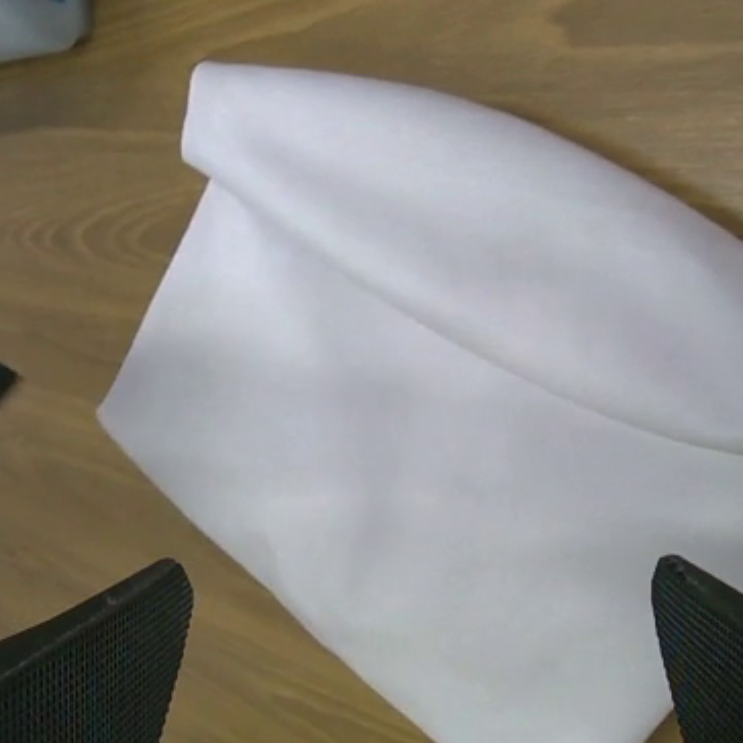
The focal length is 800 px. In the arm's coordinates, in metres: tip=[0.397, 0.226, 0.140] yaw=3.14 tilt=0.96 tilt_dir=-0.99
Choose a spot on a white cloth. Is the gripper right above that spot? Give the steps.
White cloth: at (450, 372)
Going straight down, the gripper lands at: (647, 504)
Offset right in the picture ≈ -0.068 m
Offset up in the picture ≈ 0.038 m
Picture right, in the arm's axes = (cos(yaw), sin(yaw)) = (cos(3.14), sin(3.14)) = (-1.000, 0.002)
Picture up, in the arm's axes = (-sin(yaw), cos(yaw)) = (-0.002, -1.000)
Move = offset right · picture right + offset up · picture up = -0.068 · (-1.000, 0.002) + 0.038 · (-0.002, -1.000) = (0.068, -0.038) m
New position = tip + move = (0.397, 0.226) + (0.068, -0.038) = (0.465, 0.188) m
Distance to move = √(0.068² + (-0.038)²) = 0.078 m
Lined up (within 0.02 m)? 0.078 ≥ 0.02, so no
